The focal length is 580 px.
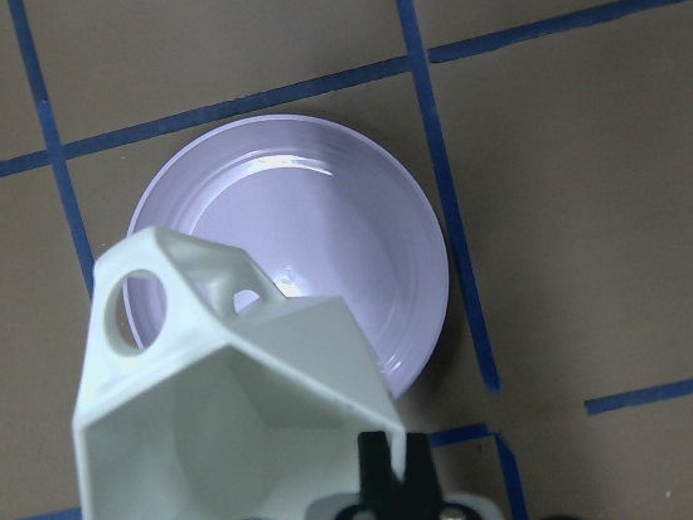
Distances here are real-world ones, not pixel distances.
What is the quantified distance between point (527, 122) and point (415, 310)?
0.129 meters

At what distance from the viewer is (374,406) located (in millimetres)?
169

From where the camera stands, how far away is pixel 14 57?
355 mm

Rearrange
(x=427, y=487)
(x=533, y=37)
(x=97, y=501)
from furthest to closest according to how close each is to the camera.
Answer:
(x=533, y=37)
(x=97, y=501)
(x=427, y=487)

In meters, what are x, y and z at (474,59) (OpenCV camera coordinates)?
(0.074, -0.116, 0.335)

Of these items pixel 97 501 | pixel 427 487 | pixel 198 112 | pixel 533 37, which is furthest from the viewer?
pixel 198 112

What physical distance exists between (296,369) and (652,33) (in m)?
0.298

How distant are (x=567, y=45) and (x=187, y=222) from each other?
0.815ft

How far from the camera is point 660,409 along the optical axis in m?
0.361

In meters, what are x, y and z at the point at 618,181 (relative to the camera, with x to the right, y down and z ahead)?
(0.161, -0.046, 0.342)

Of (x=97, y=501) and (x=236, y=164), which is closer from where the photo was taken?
(x=97, y=501)

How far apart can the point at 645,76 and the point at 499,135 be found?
0.090 m

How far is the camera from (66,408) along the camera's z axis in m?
0.391

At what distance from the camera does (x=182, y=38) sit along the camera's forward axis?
348mm

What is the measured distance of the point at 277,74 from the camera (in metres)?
0.347

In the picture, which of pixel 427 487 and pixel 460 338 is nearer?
pixel 427 487

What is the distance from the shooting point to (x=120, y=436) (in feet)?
0.566

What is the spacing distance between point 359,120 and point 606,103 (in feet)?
0.473

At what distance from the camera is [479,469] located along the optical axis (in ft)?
1.228

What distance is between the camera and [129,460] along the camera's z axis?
175 millimetres

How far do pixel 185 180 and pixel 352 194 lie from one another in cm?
10.1

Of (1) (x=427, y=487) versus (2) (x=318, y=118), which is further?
(2) (x=318, y=118)

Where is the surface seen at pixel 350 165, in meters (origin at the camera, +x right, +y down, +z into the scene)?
(0.003, -0.056, 0.345)
